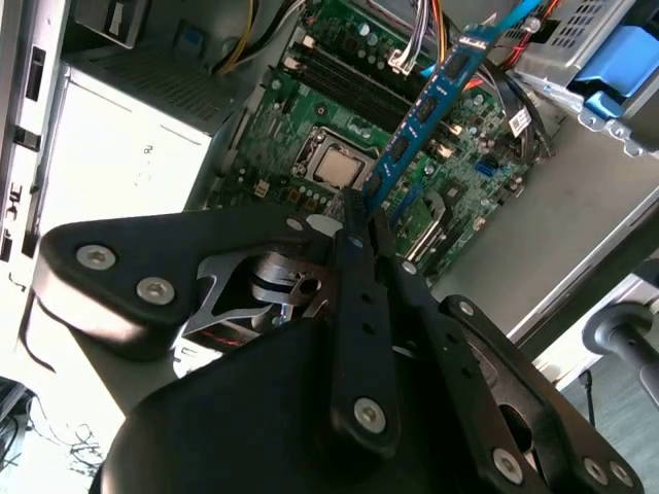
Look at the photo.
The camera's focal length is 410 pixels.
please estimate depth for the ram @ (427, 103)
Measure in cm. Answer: The distance between the lens and the ram @ (427, 103) is 15.1 cm.
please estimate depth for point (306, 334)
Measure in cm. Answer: The distance between the lens and point (306, 334) is 8.7 cm.
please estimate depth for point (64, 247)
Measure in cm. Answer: The distance between the lens and point (64, 247) is 7.4 cm.
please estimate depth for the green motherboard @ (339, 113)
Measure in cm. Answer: The distance between the lens and the green motherboard @ (339, 113) is 35.5 cm.
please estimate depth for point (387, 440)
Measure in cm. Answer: The distance between the lens and point (387, 440) is 6.3 cm.
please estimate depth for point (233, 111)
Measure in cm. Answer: The distance between the lens and point (233, 111) is 27.5 cm.
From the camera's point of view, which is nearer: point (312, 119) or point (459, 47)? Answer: For point (312, 119) versus point (459, 47), closer to the camera is point (459, 47).
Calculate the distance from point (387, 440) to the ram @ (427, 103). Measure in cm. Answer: The estimated distance from the ram @ (427, 103) to point (387, 440) is 12.4 cm.
